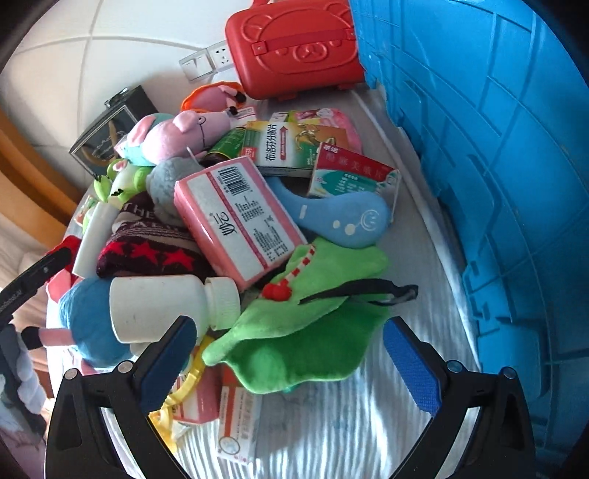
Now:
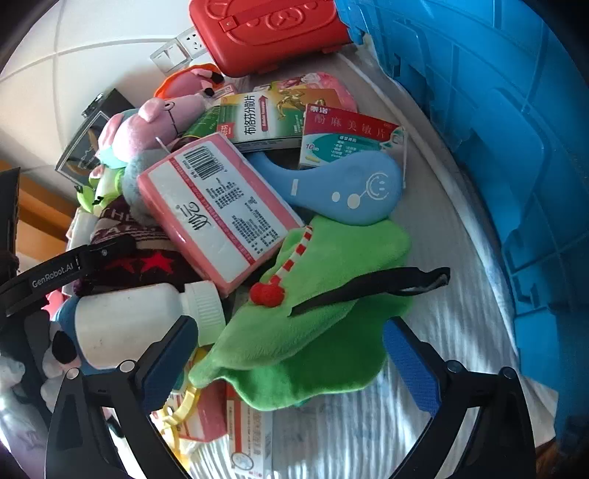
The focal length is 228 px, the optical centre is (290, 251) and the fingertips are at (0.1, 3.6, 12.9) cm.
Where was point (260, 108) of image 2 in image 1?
[280, 138]
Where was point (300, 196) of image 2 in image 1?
[306, 220]
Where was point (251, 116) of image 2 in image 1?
[272, 144]
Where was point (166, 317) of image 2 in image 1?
[196, 302]
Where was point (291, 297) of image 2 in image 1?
[297, 294]
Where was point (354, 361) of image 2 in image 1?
[338, 355]
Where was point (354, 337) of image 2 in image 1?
[339, 336]
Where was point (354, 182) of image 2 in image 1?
[352, 214]
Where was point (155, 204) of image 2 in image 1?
[190, 208]
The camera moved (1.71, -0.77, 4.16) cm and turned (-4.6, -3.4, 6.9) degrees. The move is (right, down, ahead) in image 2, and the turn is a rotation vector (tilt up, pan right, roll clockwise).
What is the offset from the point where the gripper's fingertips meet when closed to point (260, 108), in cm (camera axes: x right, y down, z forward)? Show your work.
In image 1: (280, 138)
Lens distortion: too large to triangulate
Depth by eye ≈ 21.0 cm
Right of the camera ≈ -3.2 cm
Down from the camera ≈ -15.4 cm
From the fingertips = (right, down, depth) − fingertips = (-3.2, -15.4, 21.0) − (0.1, 3.6, 12.9) = (-3.3, -19.0, 8.1) cm
If I closed now, would that point be between the fingertips? no
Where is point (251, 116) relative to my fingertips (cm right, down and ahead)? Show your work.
In image 1: (272, 144)
Lens distortion: too large to triangulate
Depth by eye ≈ 20.7 cm
Right of the camera ≈ -4.1 cm
Down from the camera ≈ -14.2 cm
From the fingertips = (right, down, depth) − fingertips = (-4.1, -14.2, 20.7) − (0.1, 3.6, 12.9) = (-4.2, -17.8, 7.8) cm
If I closed now, would that point be between the fingertips? no
